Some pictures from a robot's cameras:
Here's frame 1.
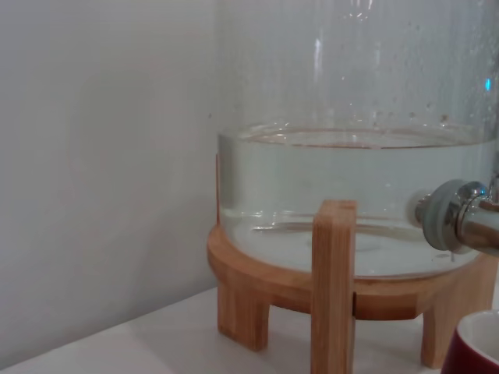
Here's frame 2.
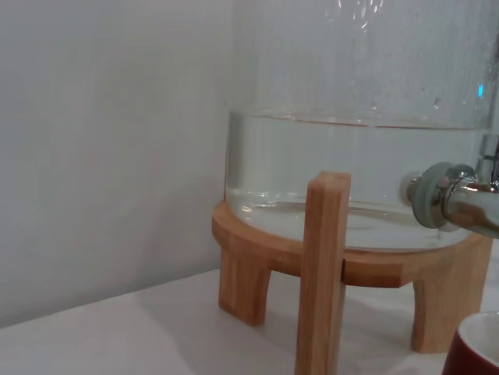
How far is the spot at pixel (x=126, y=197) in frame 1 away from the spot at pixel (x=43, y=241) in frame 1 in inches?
about 2.6 in

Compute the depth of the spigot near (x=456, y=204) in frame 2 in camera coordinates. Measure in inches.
about 8.5 in

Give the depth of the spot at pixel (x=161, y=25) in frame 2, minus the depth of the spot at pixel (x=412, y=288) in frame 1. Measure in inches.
6.1 in

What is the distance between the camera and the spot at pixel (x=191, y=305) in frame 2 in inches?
about 15.0 in

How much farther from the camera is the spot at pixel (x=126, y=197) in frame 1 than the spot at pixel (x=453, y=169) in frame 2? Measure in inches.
5.6 in

